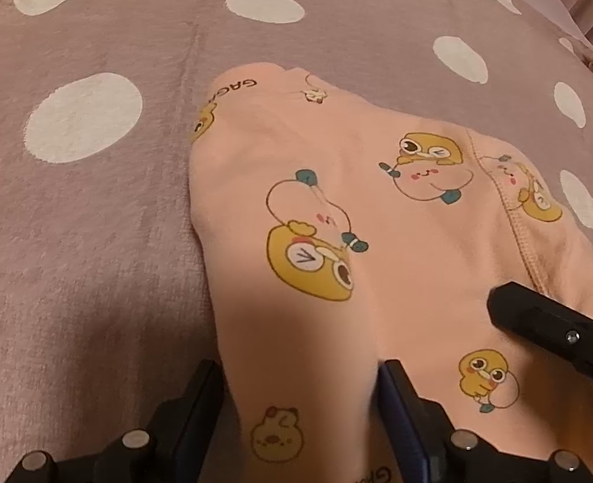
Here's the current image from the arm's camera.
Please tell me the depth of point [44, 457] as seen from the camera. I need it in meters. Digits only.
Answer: 0.060
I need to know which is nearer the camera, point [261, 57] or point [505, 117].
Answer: point [261, 57]
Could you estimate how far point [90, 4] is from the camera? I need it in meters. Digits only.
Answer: 0.213
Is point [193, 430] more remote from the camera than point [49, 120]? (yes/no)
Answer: No
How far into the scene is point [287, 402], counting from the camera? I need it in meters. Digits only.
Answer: 0.088
